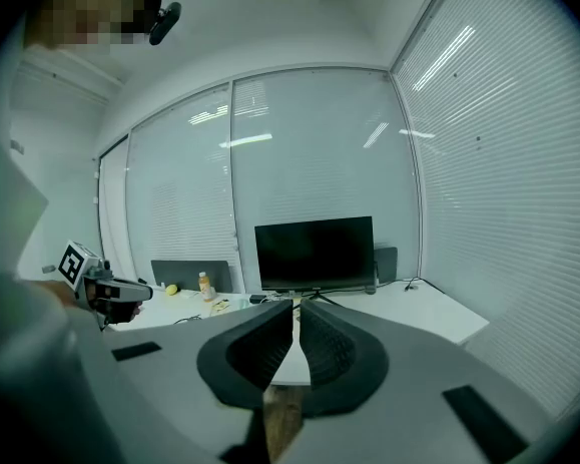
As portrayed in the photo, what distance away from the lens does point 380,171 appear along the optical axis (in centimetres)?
84.3

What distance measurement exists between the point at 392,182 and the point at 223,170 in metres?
1.120

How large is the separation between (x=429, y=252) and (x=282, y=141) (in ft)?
4.018

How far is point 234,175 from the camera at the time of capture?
3.082ft

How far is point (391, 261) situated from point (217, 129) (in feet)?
4.930

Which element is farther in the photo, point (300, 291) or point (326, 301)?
point (300, 291)

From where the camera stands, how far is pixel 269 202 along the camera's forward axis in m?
0.931

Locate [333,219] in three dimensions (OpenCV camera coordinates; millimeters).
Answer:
(212, -59, 723)

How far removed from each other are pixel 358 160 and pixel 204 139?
1095mm

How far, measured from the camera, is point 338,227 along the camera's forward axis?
72.2 cm

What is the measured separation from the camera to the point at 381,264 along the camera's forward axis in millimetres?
850

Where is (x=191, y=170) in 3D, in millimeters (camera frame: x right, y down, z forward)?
(-727, -445, 968)

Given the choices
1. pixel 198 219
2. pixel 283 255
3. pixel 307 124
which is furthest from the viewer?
pixel 198 219

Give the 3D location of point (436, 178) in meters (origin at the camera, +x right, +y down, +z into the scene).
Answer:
(0.885, -0.323, 0.660)

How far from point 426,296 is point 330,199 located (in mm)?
810

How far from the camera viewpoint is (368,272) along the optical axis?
2.332ft

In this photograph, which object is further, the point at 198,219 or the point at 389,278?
the point at 198,219

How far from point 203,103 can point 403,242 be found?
6.085 feet

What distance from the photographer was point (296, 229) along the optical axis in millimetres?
759

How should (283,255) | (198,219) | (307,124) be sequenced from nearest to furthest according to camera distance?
1. (283,255)
2. (307,124)
3. (198,219)

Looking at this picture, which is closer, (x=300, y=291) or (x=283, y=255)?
(x=283, y=255)

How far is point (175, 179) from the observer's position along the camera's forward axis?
3.246ft

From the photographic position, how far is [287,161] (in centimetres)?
89.8
